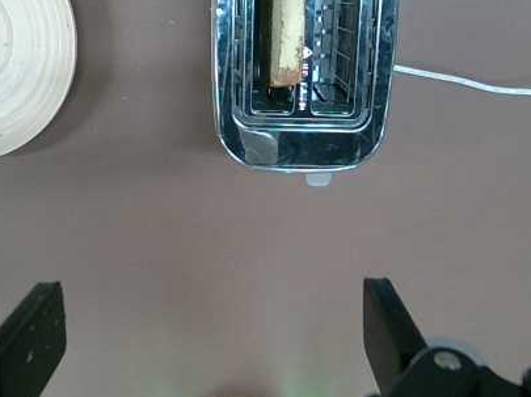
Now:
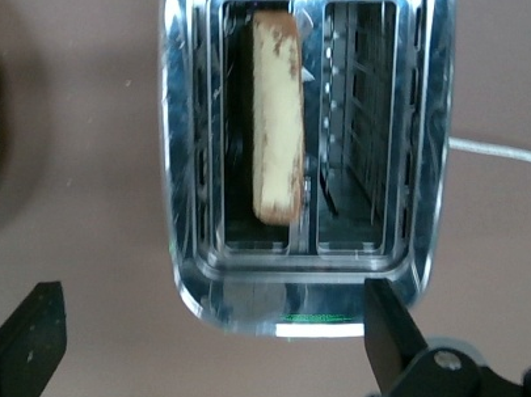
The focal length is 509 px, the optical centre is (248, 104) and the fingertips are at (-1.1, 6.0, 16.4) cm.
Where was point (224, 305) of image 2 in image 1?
[250, 149]
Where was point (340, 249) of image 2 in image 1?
[326, 114]
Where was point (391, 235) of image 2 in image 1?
[359, 104]
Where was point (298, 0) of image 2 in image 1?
out of view
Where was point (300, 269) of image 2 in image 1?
[300, 122]
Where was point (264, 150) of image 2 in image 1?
[281, 30]
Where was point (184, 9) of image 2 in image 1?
out of view
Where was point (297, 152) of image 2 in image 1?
[300, 32]
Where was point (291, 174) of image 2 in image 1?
[297, 46]
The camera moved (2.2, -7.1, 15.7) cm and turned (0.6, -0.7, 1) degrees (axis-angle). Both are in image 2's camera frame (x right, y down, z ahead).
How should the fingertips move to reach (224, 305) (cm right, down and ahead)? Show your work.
Match in image 1: (250, 149)
Lens distortion: small
Corrected for the turn = (250, 149) rotated by (-0.6, 0.7, -1) degrees = (257, 154)
Shift in y = 154 - 305 = -151 px
Pixels from centre = 154 - 104 = 50 px
Depth = (focal length × move down - pixels from centre × move ahead) / shift = (509 × (-7.1) - 50 × 15.7) / (-151) = (-3613.9 - 785) / (-151) = -4398.9 / (-151) = 29.1 cm
Right of the camera = (x - centre x) × depth / focal length = (224 - 248) × 29.1 / 509 = -1.4 cm
Down from the camera = (y - centre y) × depth / focal length = (305 - 104) × 29.1 / 509 = 11.5 cm
Offset = (right, down, depth) - fingertips = (-1.4, 11.5, 29.1) - (-1.1, 6.0, 16.4) = (-0.3, 5.5, 12.7) cm
If I closed now, would that point be between the fingertips? no
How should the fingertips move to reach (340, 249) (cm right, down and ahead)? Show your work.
Match in image 1: (326, 114)
Lens distortion: small
Corrected for the turn = (326, 114) rotated by (-0.6, 0.7, -1) degrees = (333, 118)
Shift in y = 118 - 249 = -131 px
Pixels from centre = 118 - 104 = 14 px
Depth = (focal length × move down - pixels from centre × move ahead) / shift = (509 × (-7.1) - 14 × 15.7) / (-131) = (-3613.9 - 219.8) / (-131) = -3833.7 / (-131) = 29.3 cm
Right of the camera = (x - centre x) × depth / focal length = (340 - 248) × 29.3 / 509 = 5.3 cm
Down from the camera = (y - centre y) × depth / focal length = (249 - 104) × 29.3 / 509 = 8.3 cm
Offset = (right, down, depth) - fingertips = (5.3, 8.3, 29.3) - (-1.1, 6.0, 16.4) = (6.4, 2.3, 12.9) cm
If I closed now, would that point be between the fingertips? no
